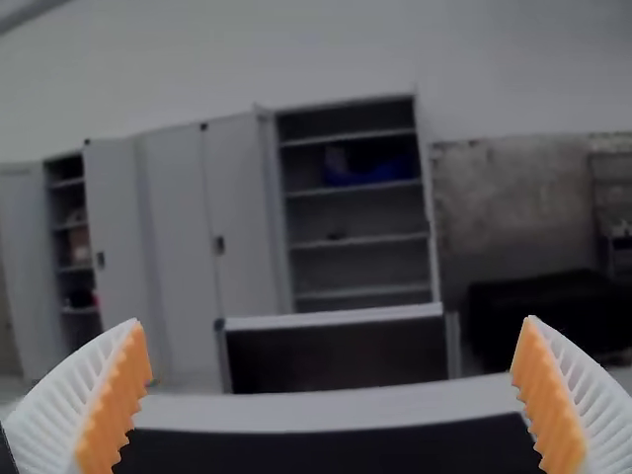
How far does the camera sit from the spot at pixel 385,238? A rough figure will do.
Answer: The spot at pixel 385,238 sits 378 cm from the camera.
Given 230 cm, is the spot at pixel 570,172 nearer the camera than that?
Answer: no
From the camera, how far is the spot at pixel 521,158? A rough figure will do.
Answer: As far as I can tell, the spot at pixel 521,158 is 383 cm from the camera.
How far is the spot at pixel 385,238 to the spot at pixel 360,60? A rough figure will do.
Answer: The distance from the spot at pixel 385,238 to the spot at pixel 360,60 is 128 cm.
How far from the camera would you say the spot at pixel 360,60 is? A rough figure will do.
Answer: From where the picture was taken, the spot at pixel 360,60 is about 370 cm away.
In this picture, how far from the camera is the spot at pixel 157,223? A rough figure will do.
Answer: The spot at pixel 157,223 is at a depth of 382 cm.
